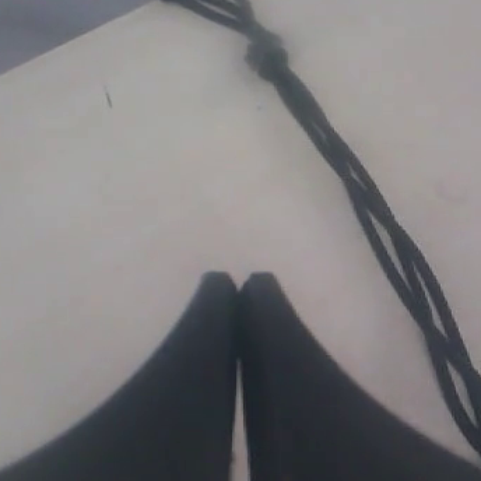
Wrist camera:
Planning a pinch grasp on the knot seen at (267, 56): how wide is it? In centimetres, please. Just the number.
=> 3
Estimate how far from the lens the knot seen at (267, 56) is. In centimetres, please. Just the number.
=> 52
